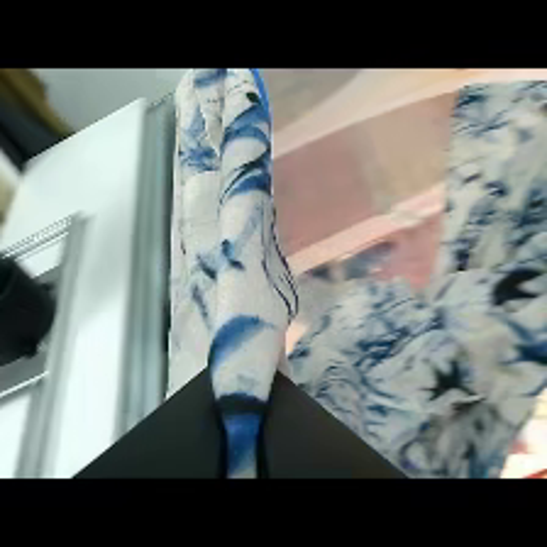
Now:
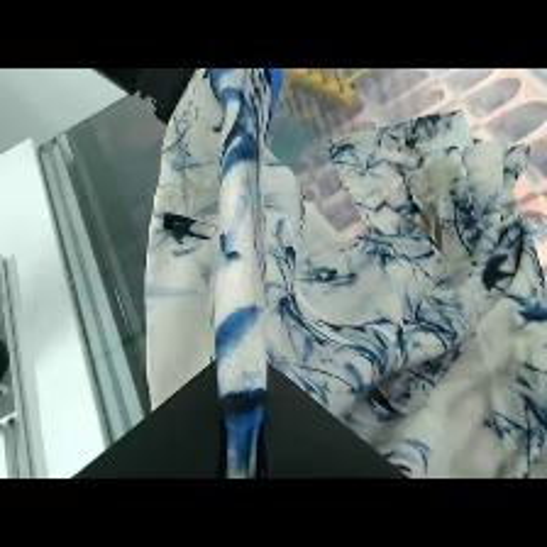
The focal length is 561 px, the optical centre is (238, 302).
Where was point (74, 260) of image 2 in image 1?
[140, 226]
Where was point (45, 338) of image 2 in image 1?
[94, 301]
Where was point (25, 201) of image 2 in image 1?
[116, 164]
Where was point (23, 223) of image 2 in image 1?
[108, 185]
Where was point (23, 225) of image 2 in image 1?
[107, 188]
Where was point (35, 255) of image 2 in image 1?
[109, 218]
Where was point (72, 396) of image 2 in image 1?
[100, 364]
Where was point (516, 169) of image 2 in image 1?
out of view
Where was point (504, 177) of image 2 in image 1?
out of view
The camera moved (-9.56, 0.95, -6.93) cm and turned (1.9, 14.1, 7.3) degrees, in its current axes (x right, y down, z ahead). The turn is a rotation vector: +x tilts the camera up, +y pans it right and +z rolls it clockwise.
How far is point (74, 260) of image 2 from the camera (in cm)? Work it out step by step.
Match in image 1: (140, 226)
Lens distortion: small
Corrected for the turn = (140, 226) rotated by (-1.9, -14.1, -7.3) degrees = (-20, 263)
Parallax in x = -20 − 74 = -94 px
Pixels from centre = -20 − 238 = -258 px
Depth = (focal length × move right − pixels from centre × move ahead) / parallax = (561 × (-9.56) − (-258) × (-6.93)) / (-94) = (-5363.16 − 1787.94) / (-94) = -7151.1 / (-94) = 76.1 cm
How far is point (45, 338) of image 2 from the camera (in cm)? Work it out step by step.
Match in image 1: (94, 301)
Lens distortion: small
Corrected for the turn = (94, 301) rotated by (-1.9, -14.1, -7.3) degrees = (-64, 350)
Parallax in x = -64 − 45 = -109 px
Pixels from centre = -64 − 238 = -302 px
Depth = (focal length × move right − pixels from centre × move ahead) / parallax = (561 × (-9.56) − (-302) × (-6.93)) / (-109) = (-5363.16 − 2092.86) / (-109) = -7456.02 / (-109) = 68.4 cm
